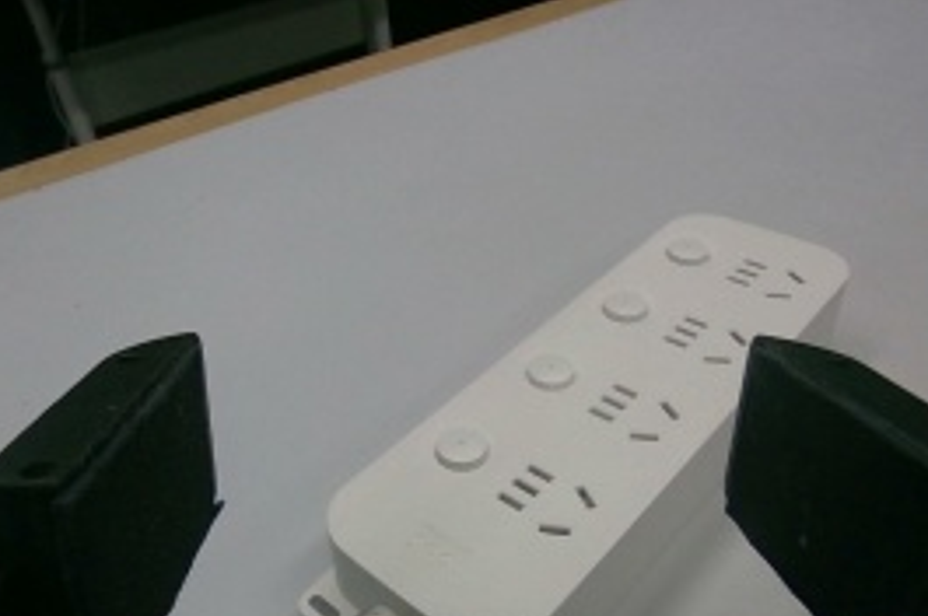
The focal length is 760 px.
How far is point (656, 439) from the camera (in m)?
0.21
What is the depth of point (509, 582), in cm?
17.8
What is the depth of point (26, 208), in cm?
43.2
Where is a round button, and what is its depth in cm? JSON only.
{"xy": [460, 442], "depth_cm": 21.2}
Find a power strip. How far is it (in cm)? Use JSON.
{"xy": [499, 526], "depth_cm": 19.1}
